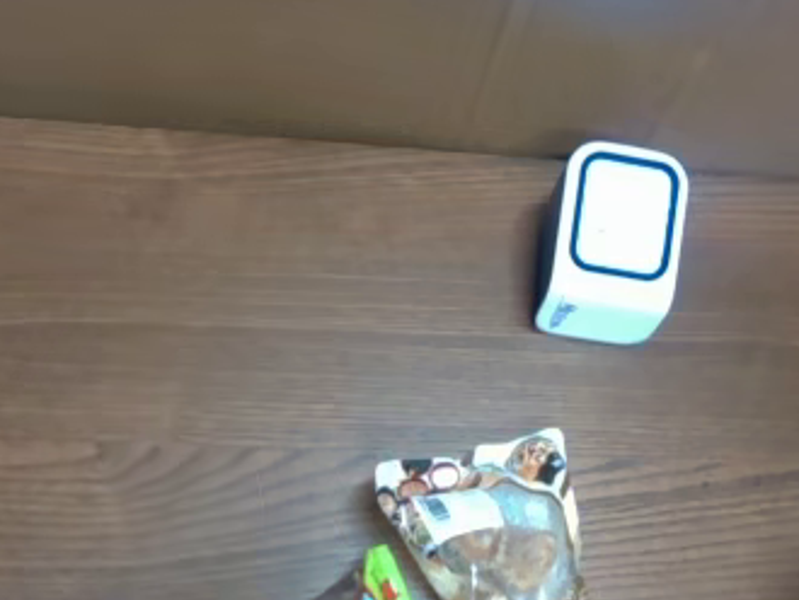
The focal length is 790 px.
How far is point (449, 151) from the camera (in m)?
0.64
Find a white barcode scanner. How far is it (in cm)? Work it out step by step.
Position in the image: (608, 267)
Opposite edges: (597, 339), (625, 147)
Apparent size = sqrt((625 - 597)^2 + (339 - 147)^2) = 194 px
Real size: about 13.7 cm
Distance = focal length * real size / apparent size = 790 * 13.7 / 194 = 55.8 cm
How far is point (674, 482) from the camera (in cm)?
57.5
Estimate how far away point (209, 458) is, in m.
0.53
